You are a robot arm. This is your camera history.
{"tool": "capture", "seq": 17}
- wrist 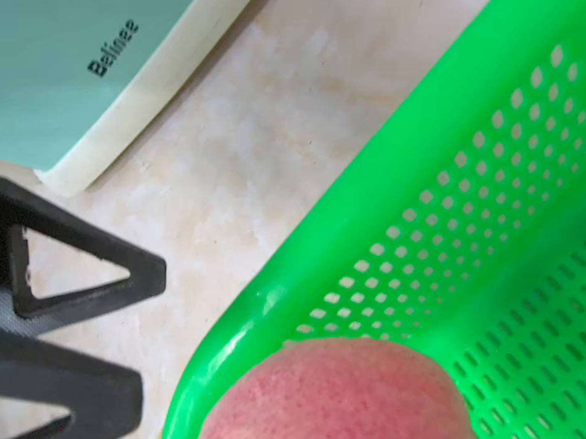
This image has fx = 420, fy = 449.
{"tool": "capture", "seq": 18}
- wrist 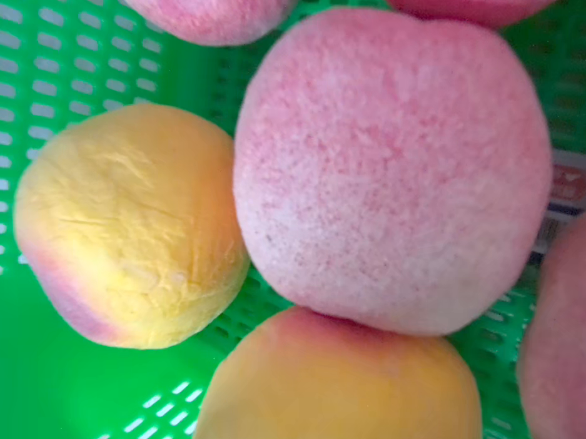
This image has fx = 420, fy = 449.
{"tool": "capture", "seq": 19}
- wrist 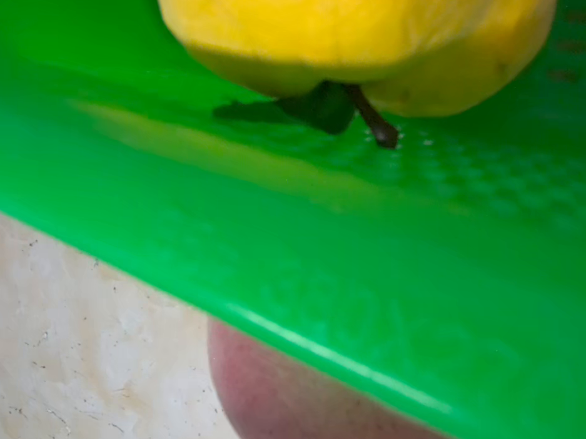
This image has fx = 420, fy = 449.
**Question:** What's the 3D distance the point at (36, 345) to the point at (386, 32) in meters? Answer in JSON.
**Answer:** {"result_m": 0.251}

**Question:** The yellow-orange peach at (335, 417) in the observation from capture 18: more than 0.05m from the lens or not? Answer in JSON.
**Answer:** {"result": true}

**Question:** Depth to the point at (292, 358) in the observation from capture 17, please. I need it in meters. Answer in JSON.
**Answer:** {"result_m": 0.097}

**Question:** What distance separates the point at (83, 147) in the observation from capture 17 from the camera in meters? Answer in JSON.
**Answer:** {"result_m": 0.337}

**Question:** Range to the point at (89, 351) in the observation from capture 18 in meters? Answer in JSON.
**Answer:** {"result_m": 0.168}

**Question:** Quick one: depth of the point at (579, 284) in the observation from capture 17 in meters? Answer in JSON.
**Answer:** {"result_m": 0.163}

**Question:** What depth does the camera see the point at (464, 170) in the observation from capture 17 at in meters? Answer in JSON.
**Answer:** {"result_m": 0.131}

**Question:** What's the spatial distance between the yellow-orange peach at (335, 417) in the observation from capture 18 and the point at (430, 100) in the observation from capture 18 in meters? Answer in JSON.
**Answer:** {"result_m": 0.062}

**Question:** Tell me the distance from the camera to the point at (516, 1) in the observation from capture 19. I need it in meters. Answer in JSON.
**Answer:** {"result_m": 0.069}

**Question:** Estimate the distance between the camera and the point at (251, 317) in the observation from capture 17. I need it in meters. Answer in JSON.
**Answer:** {"result_m": 0.138}

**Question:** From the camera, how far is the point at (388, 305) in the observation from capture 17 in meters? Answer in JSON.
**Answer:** {"result_m": 0.159}

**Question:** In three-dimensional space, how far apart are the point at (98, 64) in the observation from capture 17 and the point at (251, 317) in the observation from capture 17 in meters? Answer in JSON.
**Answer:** {"result_m": 0.232}

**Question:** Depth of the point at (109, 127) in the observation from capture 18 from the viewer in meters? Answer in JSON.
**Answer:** {"result_m": 0.125}

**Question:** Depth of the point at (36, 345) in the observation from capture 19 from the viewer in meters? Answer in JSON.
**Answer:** {"result_m": 0.238}

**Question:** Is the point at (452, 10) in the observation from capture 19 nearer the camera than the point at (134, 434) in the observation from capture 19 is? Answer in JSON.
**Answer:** {"result": true}

